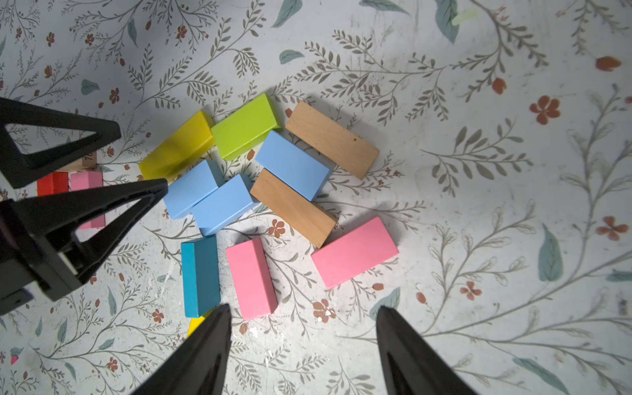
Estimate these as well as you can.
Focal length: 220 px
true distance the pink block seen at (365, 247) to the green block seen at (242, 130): 14 cm
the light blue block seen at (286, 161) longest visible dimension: 6 cm
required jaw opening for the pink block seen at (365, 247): 3 cm
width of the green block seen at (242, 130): 3 cm
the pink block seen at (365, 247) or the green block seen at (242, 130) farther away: The green block
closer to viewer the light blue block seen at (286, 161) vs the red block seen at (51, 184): The light blue block
